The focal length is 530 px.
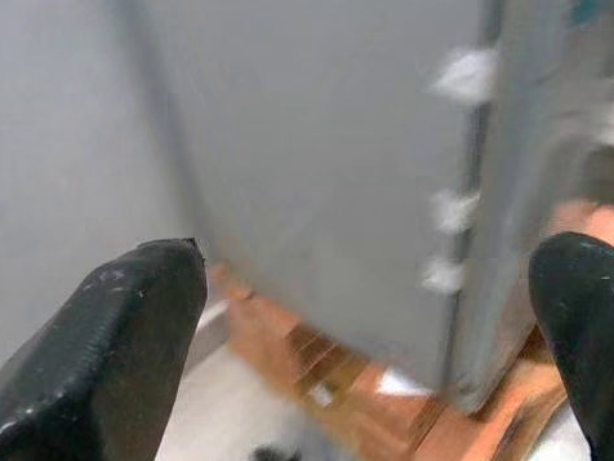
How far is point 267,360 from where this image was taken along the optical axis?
0.87m

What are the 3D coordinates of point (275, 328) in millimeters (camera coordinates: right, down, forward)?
(-48, 148, 795)

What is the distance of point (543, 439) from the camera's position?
0.81 meters

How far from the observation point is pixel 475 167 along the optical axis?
39.7cm

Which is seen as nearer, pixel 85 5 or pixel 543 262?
pixel 543 262

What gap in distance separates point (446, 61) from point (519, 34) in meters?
0.05

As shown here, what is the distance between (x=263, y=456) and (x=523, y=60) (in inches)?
28.27

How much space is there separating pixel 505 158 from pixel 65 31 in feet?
1.66

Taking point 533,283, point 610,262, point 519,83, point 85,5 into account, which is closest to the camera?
point 610,262

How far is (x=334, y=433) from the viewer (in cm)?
81.7

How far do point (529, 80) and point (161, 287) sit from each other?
1.065 feet

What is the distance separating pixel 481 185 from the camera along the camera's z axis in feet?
1.33

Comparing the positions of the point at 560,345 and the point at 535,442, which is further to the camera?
the point at 535,442

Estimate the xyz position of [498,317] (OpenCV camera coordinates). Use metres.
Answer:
(0.207, 0.094, 0.556)

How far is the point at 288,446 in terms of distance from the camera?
2.778ft

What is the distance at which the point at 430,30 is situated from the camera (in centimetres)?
35.8

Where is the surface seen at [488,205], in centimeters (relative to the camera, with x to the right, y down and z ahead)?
(14.5, -2.0, 41.3)

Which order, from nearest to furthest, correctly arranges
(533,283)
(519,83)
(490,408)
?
(533,283) → (519,83) → (490,408)

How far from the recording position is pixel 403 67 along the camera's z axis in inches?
15.37

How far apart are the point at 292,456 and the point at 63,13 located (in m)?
0.69

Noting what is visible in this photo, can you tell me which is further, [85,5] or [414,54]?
[85,5]

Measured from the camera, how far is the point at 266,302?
826mm

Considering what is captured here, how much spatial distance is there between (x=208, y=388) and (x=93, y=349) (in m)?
0.92
